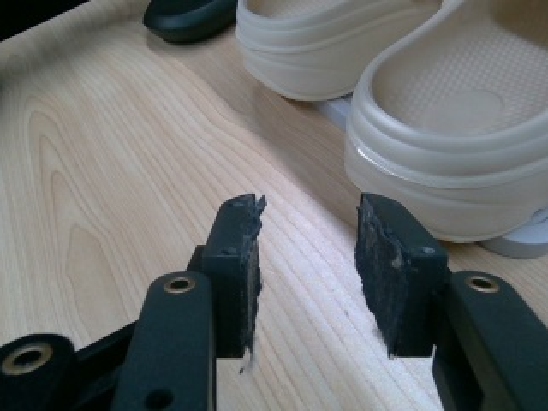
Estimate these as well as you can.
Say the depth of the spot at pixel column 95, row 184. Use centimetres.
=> ~24.5 cm
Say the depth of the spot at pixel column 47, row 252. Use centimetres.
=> ~21.9 cm
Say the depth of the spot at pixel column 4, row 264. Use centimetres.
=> ~22.0 cm
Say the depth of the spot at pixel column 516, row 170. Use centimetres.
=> ~12.5 cm
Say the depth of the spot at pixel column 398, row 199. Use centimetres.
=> ~14.4 cm
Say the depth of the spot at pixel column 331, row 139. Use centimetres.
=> ~22.6 cm
